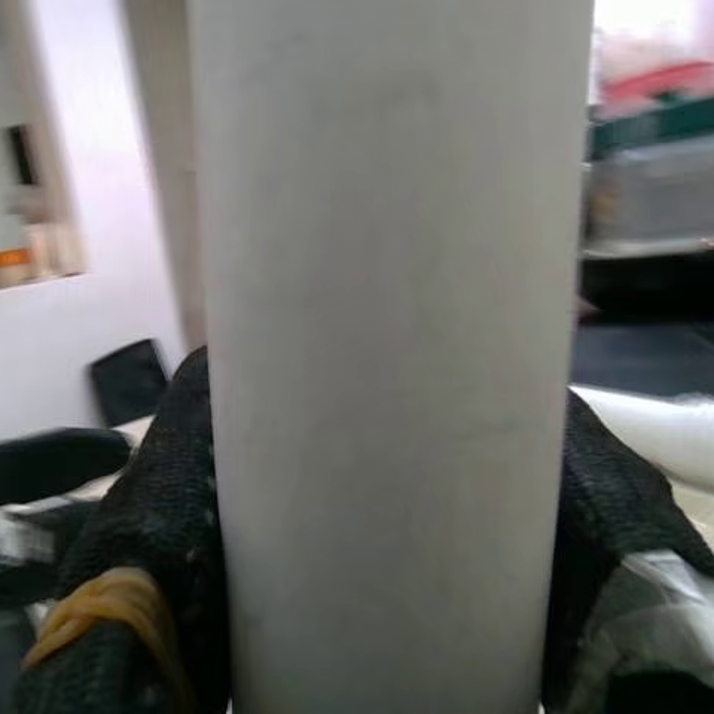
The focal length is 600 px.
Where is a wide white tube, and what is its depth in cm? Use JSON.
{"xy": [390, 142], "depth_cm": 5.2}
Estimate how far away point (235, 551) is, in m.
0.059
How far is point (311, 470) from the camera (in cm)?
5.3
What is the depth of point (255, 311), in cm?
5.5
